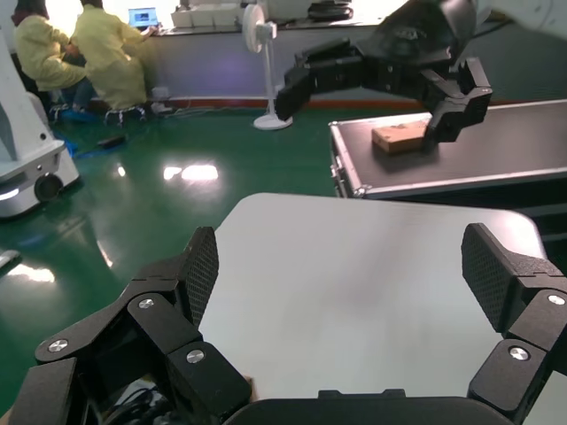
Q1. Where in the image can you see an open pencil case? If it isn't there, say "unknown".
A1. unknown

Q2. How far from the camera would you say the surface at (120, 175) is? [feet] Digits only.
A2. 8.8

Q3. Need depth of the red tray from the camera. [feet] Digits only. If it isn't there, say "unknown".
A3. unknown

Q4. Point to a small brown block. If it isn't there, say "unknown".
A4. (398, 137)

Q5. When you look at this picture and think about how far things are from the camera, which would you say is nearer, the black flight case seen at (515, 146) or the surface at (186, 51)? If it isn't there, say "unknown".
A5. black flight case seen at (515, 146)

